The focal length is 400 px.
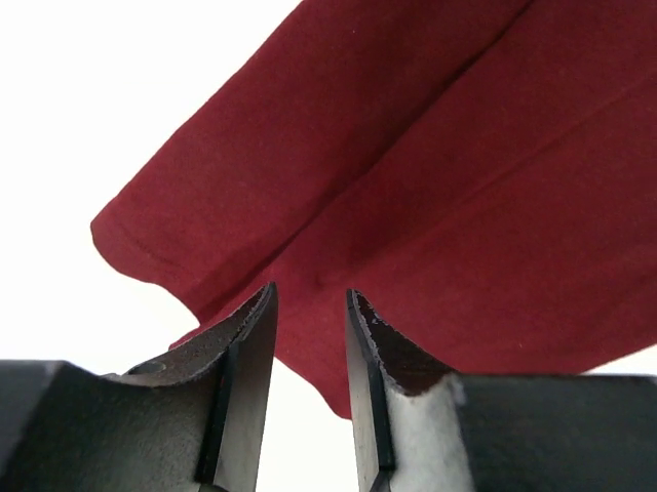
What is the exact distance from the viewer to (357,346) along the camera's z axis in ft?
0.337

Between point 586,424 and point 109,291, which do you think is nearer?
point 586,424

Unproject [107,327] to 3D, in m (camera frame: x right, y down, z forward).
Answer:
(-0.134, 0.048, 0.243)

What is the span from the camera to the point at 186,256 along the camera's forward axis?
19.3cm

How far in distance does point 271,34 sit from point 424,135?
0.212 feet

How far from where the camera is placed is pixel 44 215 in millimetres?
201

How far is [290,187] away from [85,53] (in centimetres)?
9.3

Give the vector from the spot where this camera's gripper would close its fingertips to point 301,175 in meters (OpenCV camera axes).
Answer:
(-0.005, -0.048, 0.015)

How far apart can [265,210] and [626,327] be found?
6.88 inches

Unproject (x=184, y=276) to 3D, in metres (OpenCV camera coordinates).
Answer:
(-0.072, 0.014, 0.202)

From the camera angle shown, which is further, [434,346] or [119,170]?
[434,346]

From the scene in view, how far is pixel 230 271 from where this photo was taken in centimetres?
19.8

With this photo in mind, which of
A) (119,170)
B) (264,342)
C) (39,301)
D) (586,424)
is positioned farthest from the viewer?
(39,301)

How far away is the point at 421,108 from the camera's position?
0.471ft

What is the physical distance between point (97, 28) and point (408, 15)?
0.113m

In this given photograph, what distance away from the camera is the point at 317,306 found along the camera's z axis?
0.204 meters

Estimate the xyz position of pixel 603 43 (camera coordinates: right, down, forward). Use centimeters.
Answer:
(8.7, -6.5, 12.5)

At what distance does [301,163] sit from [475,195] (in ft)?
0.232

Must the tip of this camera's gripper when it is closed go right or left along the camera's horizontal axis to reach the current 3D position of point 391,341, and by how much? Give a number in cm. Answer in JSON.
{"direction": "right", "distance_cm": 2.1}

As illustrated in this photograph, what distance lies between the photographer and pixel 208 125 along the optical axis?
158mm

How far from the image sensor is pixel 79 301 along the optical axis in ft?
0.766

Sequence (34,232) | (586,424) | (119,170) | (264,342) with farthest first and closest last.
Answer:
(34,232)
(119,170)
(264,342)
(586,424)

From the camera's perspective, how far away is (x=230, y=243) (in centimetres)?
18.8

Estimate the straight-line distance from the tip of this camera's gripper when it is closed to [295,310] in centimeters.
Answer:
5.7

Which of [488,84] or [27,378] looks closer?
[27,378]

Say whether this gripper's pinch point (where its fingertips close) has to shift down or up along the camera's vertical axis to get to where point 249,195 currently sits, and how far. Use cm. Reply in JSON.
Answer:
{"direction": "up", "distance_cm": 4.1}

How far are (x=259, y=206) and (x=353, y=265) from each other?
1.98 inches
